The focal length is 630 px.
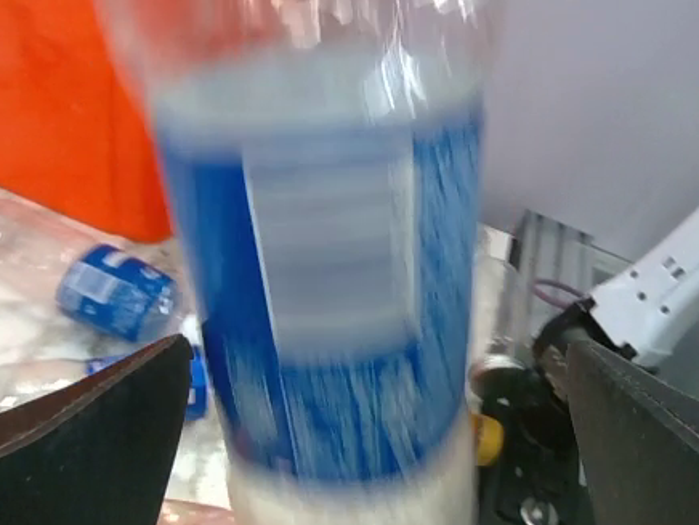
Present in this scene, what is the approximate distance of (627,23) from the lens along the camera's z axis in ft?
1.98

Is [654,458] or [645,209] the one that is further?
[645,209]

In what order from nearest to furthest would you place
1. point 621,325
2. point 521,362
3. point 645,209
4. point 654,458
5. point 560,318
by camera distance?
point 654,458
point 621,325
point 560,318
point 521,362
point 645,209

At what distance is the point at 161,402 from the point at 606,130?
2.167ft

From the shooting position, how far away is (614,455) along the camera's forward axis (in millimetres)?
111

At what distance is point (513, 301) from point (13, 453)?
0.62m

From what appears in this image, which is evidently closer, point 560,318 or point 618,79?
point 560,318

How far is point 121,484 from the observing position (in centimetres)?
11.6

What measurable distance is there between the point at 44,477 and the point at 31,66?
0.49 m

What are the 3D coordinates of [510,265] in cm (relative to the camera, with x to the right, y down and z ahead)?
(18.5, 0.4, 70.7)

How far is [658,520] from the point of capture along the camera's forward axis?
9.2cm

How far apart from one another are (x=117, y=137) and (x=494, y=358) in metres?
0.36

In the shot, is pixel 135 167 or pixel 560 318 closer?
pixel 560 318

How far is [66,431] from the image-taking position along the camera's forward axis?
9.8 cm

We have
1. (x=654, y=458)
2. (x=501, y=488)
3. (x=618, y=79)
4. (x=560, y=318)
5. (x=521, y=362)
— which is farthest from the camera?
(x=618, y=79)

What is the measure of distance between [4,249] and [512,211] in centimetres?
55.4

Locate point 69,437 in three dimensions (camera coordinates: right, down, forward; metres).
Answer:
(-0.042, 0.027, 0.099)

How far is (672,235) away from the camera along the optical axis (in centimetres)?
42.8

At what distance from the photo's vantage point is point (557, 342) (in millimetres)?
468

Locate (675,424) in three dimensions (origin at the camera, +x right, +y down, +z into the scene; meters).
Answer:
(0.048, 0.024, 0.089)

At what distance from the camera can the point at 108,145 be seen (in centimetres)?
53.0

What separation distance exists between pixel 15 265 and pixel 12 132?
0.376 feet

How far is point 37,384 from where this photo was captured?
468mm
